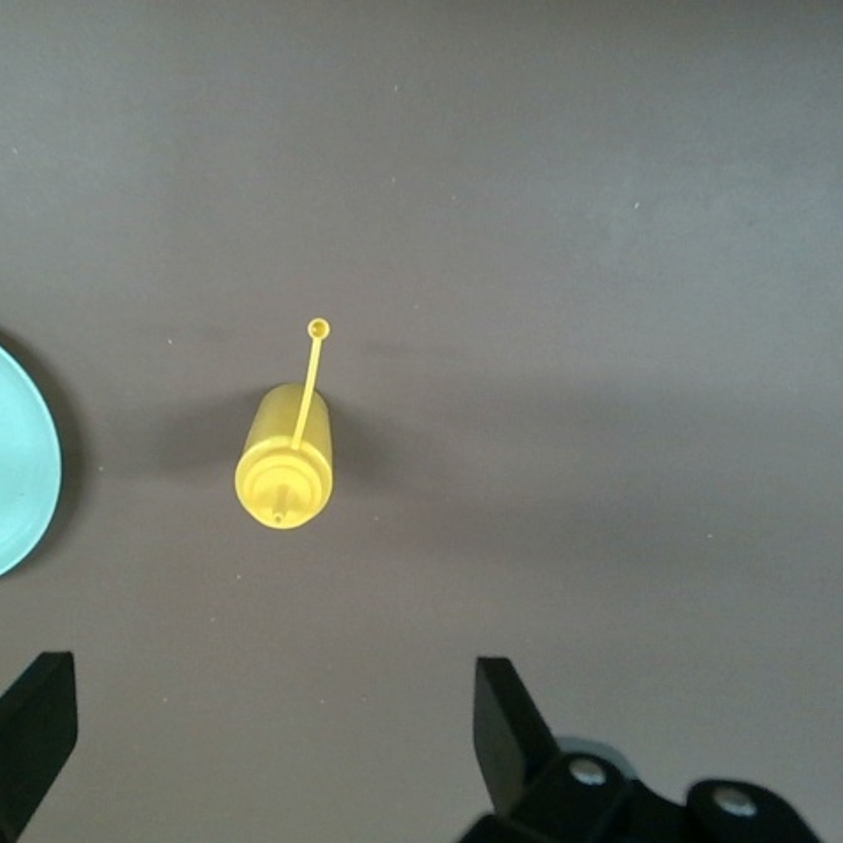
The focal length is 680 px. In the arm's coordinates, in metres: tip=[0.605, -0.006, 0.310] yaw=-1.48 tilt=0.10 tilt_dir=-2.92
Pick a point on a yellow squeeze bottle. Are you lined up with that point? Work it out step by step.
Yellow squeeze bottle: pixel (283, 473)
Spot straight below the gripper: (294, 477)
Gap right in the image ≈ -0.005 m
Gap up in the image ≈ 0.002 m
Image right, in the arm's axes = (cos(yaw), sin(yaw)) = (cos(-1.48), sin(-1.48)) = (0.091, -0.996)
Image up, in the arm's axes = (-sin(yaw), cos(yaw)) = (0.996, 0.091)
Move = gap right × image right + gap up × image up = -0.005 × (0.091, -0.996) + 0.002 × (0.996, 0.091) = (0.002, 0.005) m
Goal = tip + move = (0.605, -0.006) + (0.002, 0.005) = (0.607, -0.001) m
Length of the move = √(0.002² + 0.005²) = 0.005 m
Lined up (within 0.02 m)? 0.005 < 0.02, so yes
